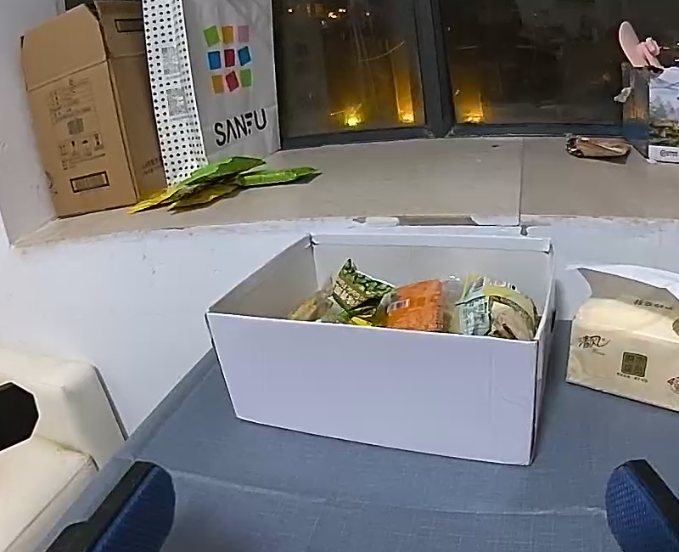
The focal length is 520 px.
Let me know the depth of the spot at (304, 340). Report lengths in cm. about 41.3 cm
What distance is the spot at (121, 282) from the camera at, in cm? about 79.7 cm
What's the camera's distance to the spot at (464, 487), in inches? about 14.7 in
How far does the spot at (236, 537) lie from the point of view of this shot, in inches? about 14.2 in
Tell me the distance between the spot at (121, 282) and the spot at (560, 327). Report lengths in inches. about 25.8 in
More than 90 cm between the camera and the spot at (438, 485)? no
